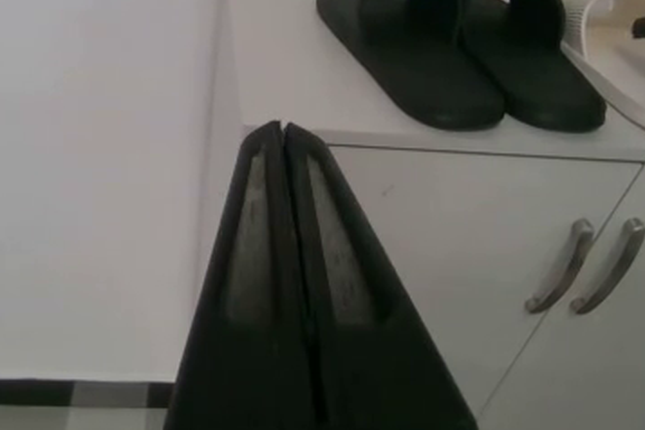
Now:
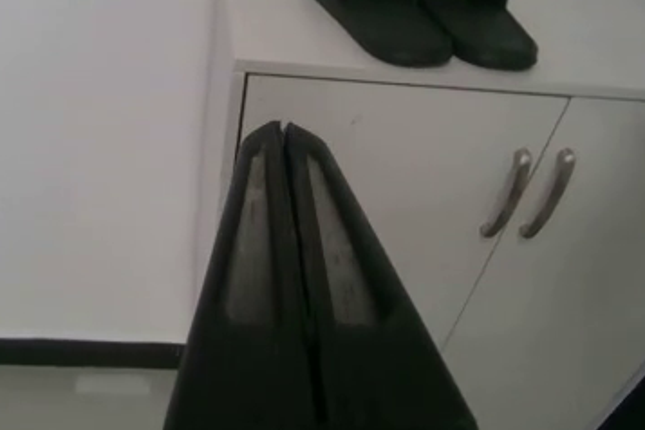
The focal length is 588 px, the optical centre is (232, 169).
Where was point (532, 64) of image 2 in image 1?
[599, 124]
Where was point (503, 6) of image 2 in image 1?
[558, 49]
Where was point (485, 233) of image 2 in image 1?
[531, 309]
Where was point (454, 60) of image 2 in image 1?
[507, 120]
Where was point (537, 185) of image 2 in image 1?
[597, 257]
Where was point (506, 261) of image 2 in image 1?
[555, 336]
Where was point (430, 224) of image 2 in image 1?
[469, 301]
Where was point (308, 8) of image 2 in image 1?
[328, 46]
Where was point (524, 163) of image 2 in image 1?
[585, 233]
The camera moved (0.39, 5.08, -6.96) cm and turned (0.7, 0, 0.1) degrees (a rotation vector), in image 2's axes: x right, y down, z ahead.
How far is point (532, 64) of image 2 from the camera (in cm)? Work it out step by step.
Match in image 1: (599, 124)
Lens distortion: small
With the camera's turn undone = (599, 124) rotated by (-0.7, 0, -0.1) degrees = (599, 131)
Parallax in x = 599 − 532 = 67 px
Pixels from centre = 599 − 232 = 367 px
Depth = (focal length × move right − pixels from centre × move ahead) ÷ parallax = (588 × 0.39 − 367 × (-6.96)) ÷ 67 = (229.32 − (-2554.32)) ÷ 67 = 2783.64 ÷ 67 = 41.5 cm
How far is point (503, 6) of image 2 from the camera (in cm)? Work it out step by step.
Match in image 1: (558, 49)
Lens distortion: small
With the camera's turn undone = (558, 49) rotated by (-0.7, 0, -0.1) degrees = (557, 56)
Parallax in x = 557 − 503 = 54 px
Pixels from centre = 557 − 232 = 325 px
Depth = (focal length × move right − pixels from centre × move ahead) ÷ parallax = (588 × 0.39 − 325 × (-6.96)) ÷ 54 = (229.32 − (-2262)) ÷ 54 = 2491.32 ÷ 54 = 46.1 cm
